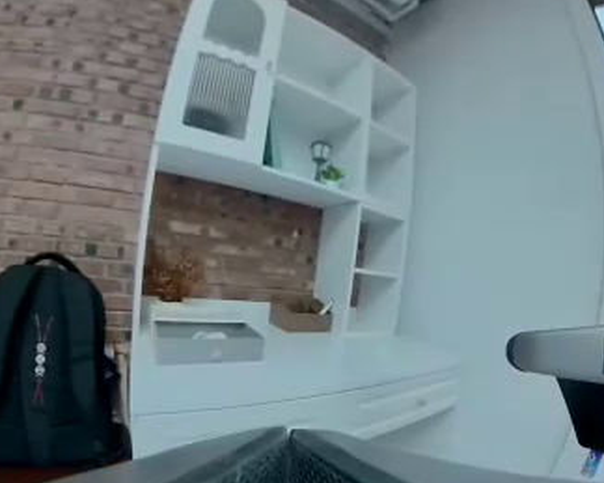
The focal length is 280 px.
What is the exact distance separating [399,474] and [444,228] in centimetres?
116.7

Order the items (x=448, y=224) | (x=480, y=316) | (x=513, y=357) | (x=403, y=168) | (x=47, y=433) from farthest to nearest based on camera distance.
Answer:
1. (x=403, y=168)
2. (x=448, y=224)
3. (x=480, y=316)
4. (x=47, y=433)
5. (x=513, y=357)

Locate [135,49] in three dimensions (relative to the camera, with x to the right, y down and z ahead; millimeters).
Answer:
(-605, -751, 889)

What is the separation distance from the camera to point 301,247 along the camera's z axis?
127.2 cm

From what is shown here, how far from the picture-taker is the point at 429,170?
3.903ft

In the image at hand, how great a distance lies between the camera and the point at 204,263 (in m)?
1.027

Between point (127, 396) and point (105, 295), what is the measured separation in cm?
35.3

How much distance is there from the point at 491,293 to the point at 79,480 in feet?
3.686

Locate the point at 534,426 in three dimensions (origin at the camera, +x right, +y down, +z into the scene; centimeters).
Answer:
(76.5, 55.4, 64.2)

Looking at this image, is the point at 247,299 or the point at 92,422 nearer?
the point at 92,422

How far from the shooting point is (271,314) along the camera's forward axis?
3.455 ft

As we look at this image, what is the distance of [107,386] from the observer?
1.981ft

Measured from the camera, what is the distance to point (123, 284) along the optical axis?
86.5 centimetres

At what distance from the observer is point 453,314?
0.976m

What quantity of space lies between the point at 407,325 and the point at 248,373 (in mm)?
810

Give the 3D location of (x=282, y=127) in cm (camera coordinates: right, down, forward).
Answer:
(-7.6, -46.6, 113.5)

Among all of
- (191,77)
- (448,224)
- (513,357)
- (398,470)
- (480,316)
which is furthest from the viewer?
(448,224)

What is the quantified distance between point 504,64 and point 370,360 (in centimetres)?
129.5

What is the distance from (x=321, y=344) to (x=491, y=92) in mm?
1208

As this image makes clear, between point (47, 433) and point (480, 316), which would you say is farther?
point (480, 316)

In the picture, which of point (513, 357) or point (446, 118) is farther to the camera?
point (446, 118)

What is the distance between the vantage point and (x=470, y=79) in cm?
110.0

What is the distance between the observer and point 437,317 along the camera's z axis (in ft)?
3.353
